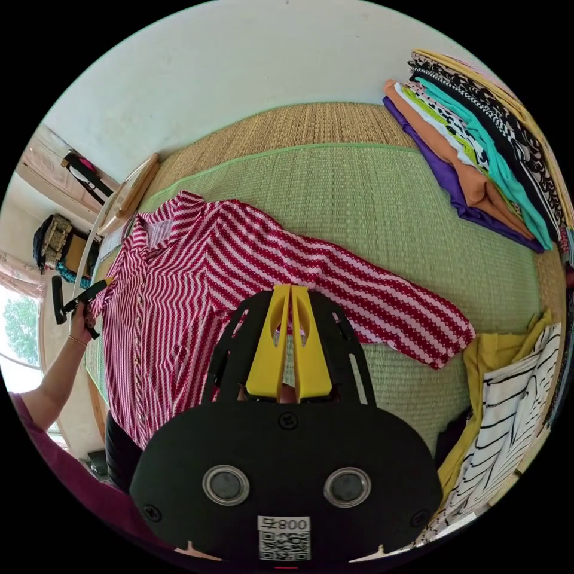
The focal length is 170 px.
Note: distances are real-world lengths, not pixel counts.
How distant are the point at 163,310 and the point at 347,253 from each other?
12.85 inches

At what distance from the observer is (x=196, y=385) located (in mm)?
213

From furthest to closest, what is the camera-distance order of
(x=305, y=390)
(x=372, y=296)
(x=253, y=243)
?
(x=253, y=243), (x=372, y=296), (x=305, y=390)

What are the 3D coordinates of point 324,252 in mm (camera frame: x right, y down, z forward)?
(44, -48, 202)

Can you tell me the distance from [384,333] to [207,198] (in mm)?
392

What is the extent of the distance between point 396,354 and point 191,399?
11.76 inches

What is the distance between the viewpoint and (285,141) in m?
0.286

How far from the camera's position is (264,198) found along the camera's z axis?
10.18 inches

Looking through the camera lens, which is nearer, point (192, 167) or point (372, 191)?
point (372, 191)

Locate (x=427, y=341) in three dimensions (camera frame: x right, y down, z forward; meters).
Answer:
(0.143, 0.051, 0.134)

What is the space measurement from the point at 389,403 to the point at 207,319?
0.262m

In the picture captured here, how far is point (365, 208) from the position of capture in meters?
0.208

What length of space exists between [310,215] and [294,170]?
113mm

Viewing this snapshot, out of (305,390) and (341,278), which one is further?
(341,278)

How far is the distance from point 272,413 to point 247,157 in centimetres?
43.3

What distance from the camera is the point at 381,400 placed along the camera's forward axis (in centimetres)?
14.9

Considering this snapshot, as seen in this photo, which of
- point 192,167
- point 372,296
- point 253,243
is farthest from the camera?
point 192,167

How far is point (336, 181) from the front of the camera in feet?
0.754

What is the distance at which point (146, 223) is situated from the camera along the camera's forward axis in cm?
35.7

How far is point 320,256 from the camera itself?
7.97 inches

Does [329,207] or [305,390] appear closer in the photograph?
[305,390]

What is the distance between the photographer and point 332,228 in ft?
0.706

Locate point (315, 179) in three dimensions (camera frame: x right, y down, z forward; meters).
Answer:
(0.043, -0.184, 0.241)
